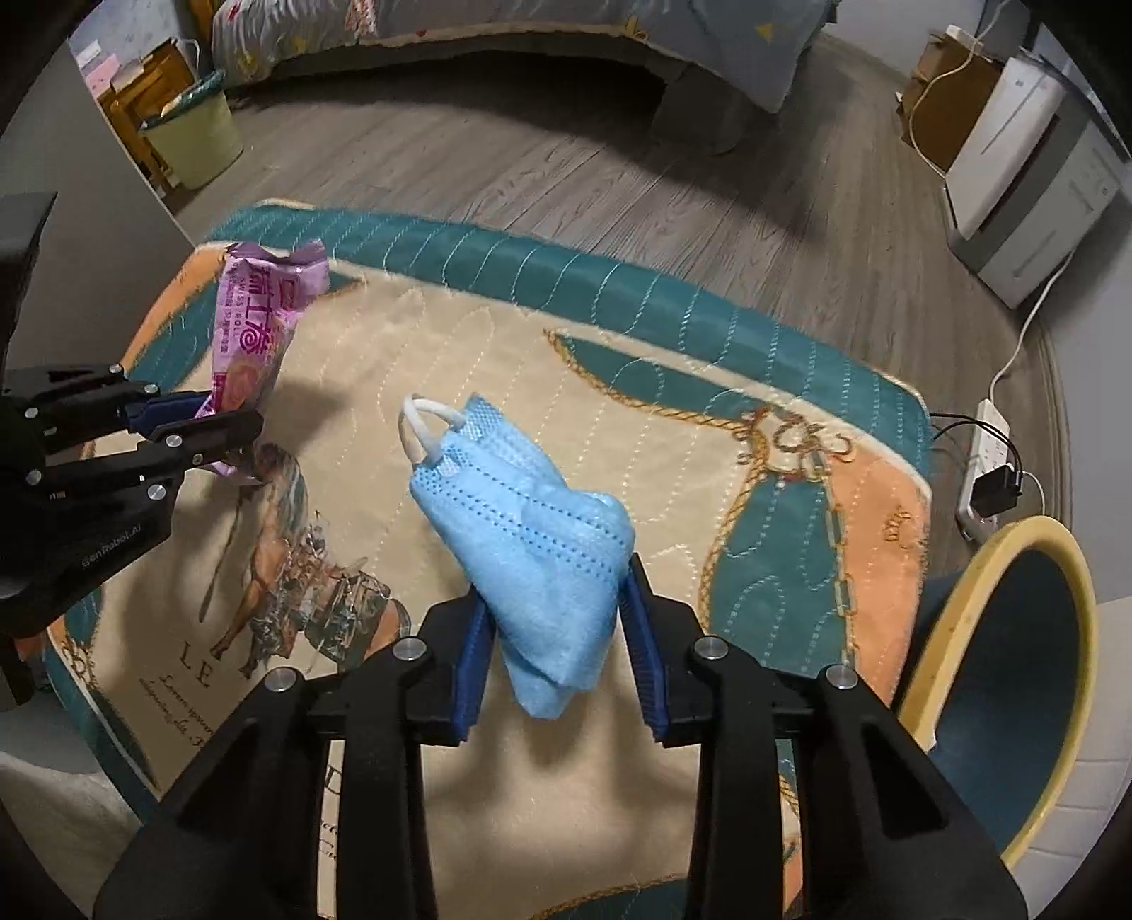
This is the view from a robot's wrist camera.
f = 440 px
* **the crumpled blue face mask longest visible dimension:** 80 mm
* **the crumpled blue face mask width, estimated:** 38 mm
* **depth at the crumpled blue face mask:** 98 mm
